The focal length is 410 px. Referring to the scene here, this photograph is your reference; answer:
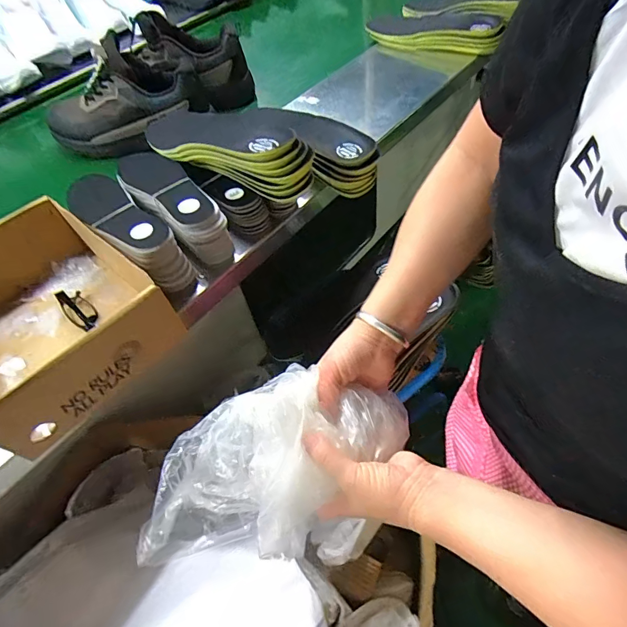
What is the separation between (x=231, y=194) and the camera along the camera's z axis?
60.8 cm

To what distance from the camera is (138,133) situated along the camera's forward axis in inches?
32.48

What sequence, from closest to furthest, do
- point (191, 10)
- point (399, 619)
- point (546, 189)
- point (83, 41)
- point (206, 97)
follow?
point (546, 189)
point (399, 619)
point (206, 97)
point (83, 41)
point (191, 10)

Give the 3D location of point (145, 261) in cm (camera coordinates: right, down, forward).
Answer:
(-20.3, -6.3, 50.9)

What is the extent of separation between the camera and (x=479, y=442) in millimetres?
532

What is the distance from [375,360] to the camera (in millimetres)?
381

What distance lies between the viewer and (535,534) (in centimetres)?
26.0

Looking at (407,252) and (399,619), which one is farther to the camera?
(399,619)

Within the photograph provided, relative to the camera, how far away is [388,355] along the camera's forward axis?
0.38 metres

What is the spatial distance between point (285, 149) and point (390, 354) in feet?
0.99

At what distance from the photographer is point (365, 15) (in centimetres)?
166.4

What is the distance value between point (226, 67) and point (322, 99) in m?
0.21

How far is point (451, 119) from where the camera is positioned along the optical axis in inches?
50.48

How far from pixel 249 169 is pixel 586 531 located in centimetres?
51.0

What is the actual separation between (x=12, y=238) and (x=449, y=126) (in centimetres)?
120.6

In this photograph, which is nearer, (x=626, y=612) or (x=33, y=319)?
(x=626, y=612)

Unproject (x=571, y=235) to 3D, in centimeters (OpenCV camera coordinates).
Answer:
(12.8, -3.8, 19.7)

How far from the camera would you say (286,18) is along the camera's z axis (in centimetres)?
132.2

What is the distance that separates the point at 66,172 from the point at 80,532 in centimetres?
77.1

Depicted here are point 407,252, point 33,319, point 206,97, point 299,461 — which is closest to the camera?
point 299,461

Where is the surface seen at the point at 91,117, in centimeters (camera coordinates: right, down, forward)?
(-42.5, -37.6, 81.7)

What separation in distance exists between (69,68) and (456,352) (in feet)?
3.89

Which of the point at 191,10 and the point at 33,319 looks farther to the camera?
the point at 191,10
